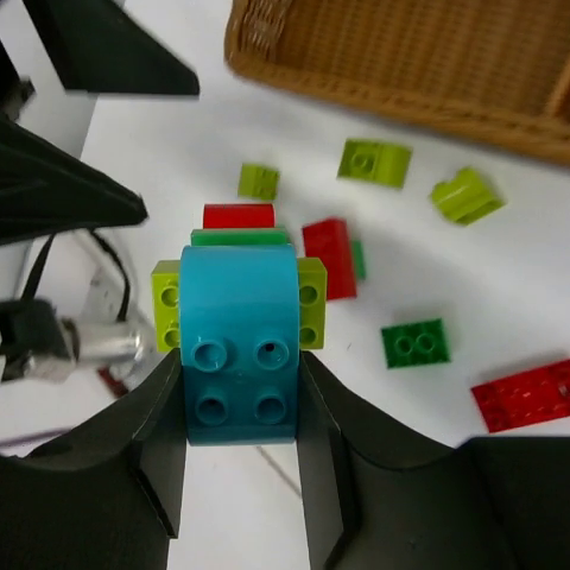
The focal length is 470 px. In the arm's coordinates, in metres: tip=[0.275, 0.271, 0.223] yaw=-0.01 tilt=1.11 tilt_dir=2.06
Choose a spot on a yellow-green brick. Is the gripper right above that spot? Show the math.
Yellow-green brick: pixel (311, 272)
Where the gripper would land: (480, 333)
Error right in the image ≈ 0.015 m, after correcting for the viewing angle (in raw pixels, the point is left of the landing spot)
Error up in the image ≈ 0.028 m
Image right, in the arm's axes = (cos(yaw), sin(yaw)) = (cos(-0.01), sin(-0.01)) = (1.000, -0.010)
Image up, in the arm's axes = (-sin(yaw), cos(yaw)) = (0.010, 1.000)
Move = error right × image right + error up × image up = 0.015 × (1.000, -0.010) + 0.028 × (0.010, 1.000) = (0.015, 0.028) m
Goal = tip + move = (0.275, 0.271) + (0.015, 0.028) = (0.290, 0.299) m
Distance to move = √(0.015² + 0.028²) = 0.032 m
Lined up (within 0.02 m)? 0.032 ≥ 0.02, so no
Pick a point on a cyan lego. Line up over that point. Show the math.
Cyan lego: pixel (238, 308)
Where the gripper would land: (480, 333)
Error right in the image ≈ 0.018 m, after correcting for the viewing angle (in raw pixels, the point is left of the landing spot)
Error up in the image ≈ 0.015 m
Image right, in the arm's axes = (cos(yaw), sin(yaw)) = (cos(-0.01), sin(-0.01)) = (1.000, -0.010)
Image up, in the arm's axes = (-sin(yaw), cos(yaw)) = (0.010, 1.000)
Move = error right × image right + error up × image up = 0.018 × (1.000, -0.010) + 0.015 × (0.010, 1.000) = (0.018, 0.015) m
Goal = tip + move = (0.275, 0.271) + (0.018, 0.015) = (0.293, 0.286) m
Distance to move = √(0.018² + 0.015²) = 0.023 m
Already lined up (within 0.02 m)? 0.023 ≥ 0.02, so no
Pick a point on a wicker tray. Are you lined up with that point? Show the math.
Wicker tray: pixel (520, 76)
Where the gripper would land: (480, 333)
Error right in the image ≈ 0.033 m
Error up in the image ≈ 0.166 m
Image right, in the arm's axes = (cos(yaw), sin(yaw)) = (cos(-0.01), sin(-0.01)) = (1.000, -0.010)
Image up, in the arm's axes = (-sin(yaw), cos(yaw)) = (0.010, 1.000)
Move = error right × image right + error up × image up = 0.033 × (1.000, -0.010) + 0.166 × (0.010, 1.000) = (0.035, 0.166) m
Goal = tip + move = (0.275, 0.271) + (0.035, 0.166) = (0.310, 0.437) m
Distance to move = √(0.035² + 0.166²) = 0.170 m
Lined up (within 0.02 m)? 0.170 ≥ 0.02, so no
